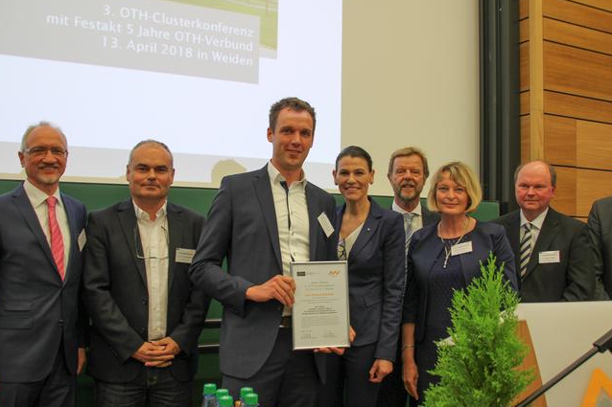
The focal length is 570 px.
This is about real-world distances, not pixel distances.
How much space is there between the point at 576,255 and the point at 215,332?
197 centimetres

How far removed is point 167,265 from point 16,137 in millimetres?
1263

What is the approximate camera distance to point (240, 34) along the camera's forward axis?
147 inches

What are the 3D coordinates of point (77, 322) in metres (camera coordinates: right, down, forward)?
(-0.99, 0.51, 2.47)

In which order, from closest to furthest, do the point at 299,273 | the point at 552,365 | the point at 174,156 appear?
the point at 552,365, the point at 299,273, the point at 174,156

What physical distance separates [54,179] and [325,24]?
2.44m

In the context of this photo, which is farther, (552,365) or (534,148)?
(534,148)

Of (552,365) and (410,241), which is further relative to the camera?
(410,241)

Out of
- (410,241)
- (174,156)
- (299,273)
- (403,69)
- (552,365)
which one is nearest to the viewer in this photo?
(552,365)

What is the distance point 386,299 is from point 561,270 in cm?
103

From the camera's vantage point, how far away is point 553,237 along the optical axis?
117 inches

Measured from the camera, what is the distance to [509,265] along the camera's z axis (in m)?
2.61

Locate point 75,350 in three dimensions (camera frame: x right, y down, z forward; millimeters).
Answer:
(-966, 619, 2400)

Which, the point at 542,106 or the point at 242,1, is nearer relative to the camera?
the point at 242,1

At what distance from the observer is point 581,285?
2.88 meters

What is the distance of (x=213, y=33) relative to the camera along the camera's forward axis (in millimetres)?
3641

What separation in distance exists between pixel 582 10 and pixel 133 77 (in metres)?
3.79

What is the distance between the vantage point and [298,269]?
2.11 m

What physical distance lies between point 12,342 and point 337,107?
2.69 meters

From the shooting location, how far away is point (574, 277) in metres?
2.91

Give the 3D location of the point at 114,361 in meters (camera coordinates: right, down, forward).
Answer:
(-0.81, 0.67, 2.42)

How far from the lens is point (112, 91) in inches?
132

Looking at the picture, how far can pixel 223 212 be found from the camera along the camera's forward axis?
2.21 m
